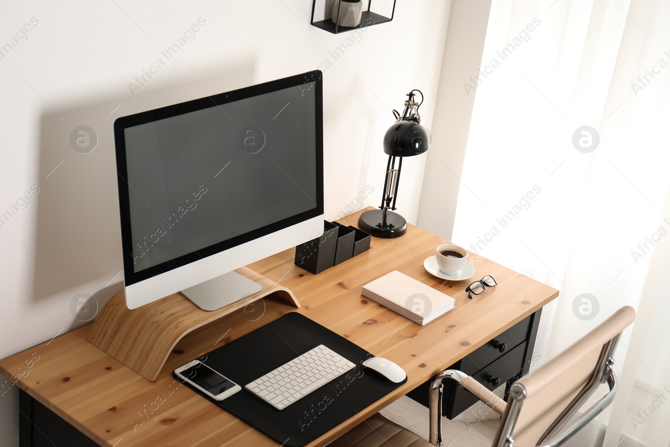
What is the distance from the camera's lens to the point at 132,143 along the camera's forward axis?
1338 mm

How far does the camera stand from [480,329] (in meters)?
1.76

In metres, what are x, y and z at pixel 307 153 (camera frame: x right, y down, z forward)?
(-0.07, -0.19, 1.74)

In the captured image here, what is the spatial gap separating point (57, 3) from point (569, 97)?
1.60m

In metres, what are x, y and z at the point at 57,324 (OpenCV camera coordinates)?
(-0.69, 0.25, 1.59)

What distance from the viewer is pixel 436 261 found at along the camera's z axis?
6.72 ft

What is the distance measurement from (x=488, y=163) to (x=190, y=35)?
1.29m

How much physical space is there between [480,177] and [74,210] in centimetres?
153

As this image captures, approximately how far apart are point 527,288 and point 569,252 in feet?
1.28

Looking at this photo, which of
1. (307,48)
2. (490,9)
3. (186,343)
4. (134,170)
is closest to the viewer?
(134,170)

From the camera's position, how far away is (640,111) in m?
2.01

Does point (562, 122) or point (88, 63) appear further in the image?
point (562, 122)

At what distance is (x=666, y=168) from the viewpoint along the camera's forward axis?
2.01 meters

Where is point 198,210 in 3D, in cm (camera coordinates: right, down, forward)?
(-32, -3, 150)

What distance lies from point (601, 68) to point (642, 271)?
681 millimetres

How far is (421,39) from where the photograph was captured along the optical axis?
235cm

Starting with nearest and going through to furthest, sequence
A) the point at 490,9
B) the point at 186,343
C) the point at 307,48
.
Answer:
the point at 186,343, the point at 307,48, the point at 490,9

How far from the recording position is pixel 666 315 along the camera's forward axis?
6.91ft

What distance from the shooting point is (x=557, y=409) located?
1.34 metres

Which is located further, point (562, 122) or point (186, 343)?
point (562, 122)

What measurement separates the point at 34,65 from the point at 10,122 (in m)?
0.13

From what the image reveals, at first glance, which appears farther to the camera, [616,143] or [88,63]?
[616,143]

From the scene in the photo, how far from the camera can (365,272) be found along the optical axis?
1.99 metres
